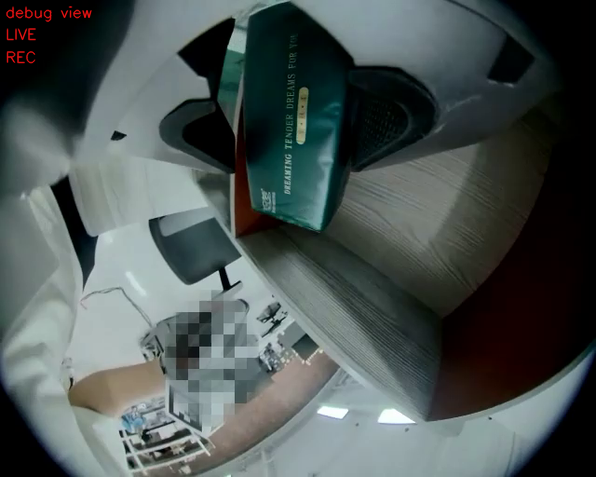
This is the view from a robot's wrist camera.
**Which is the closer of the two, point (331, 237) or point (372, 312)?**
point (372, 312)

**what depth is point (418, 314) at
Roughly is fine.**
approximately 0.12 metres

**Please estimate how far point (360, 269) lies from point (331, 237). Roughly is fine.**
approximately 0.07 metres

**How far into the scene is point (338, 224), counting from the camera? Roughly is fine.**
approximately 0.21 metres

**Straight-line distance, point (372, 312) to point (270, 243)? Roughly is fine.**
approximately 0.14 metres

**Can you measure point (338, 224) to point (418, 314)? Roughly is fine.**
approximately 0.16 metres

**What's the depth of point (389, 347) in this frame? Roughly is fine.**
approximately 0.09 metres

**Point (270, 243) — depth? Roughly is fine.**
approximately 0.18 metres

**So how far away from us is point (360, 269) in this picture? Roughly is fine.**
approximately 0.17 metres

